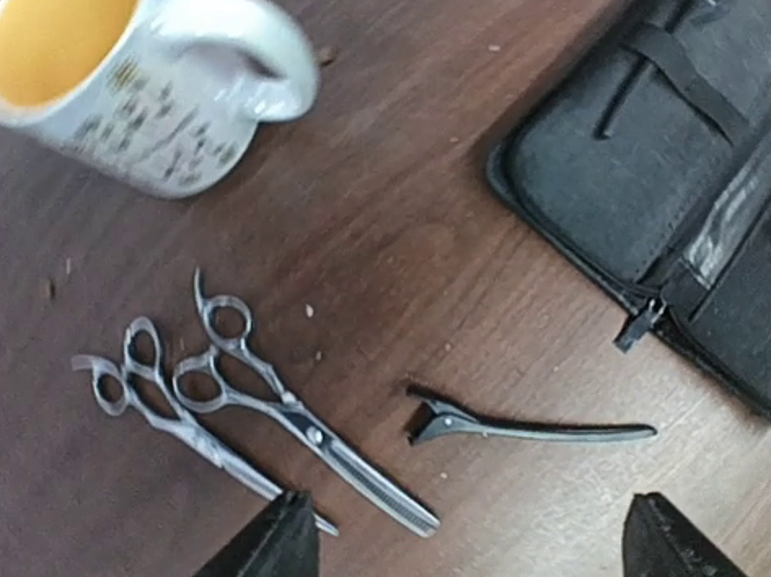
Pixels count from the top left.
1. Suppose the picture were reflected as in a mirror. Where would the gripper sit relative to the mug, left or right?
left
2. To line up the gripper with the mug, which way, left or right, should the mug be moved in the camera's view?
right
